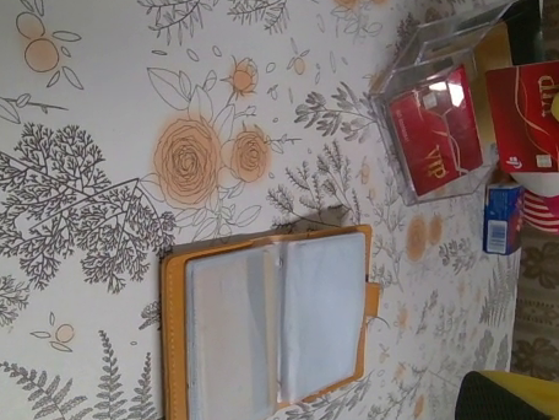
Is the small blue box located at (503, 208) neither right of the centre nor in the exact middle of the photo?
no
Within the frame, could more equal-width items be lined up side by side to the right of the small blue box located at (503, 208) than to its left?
no
